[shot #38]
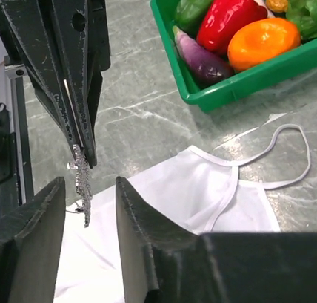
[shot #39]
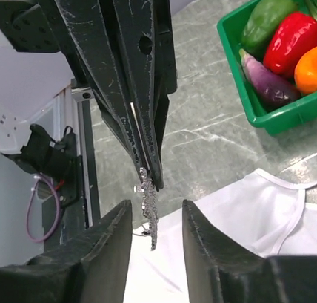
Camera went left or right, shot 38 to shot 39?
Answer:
left
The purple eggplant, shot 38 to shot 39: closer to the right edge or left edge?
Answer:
right edge
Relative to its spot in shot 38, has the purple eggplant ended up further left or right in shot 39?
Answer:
right
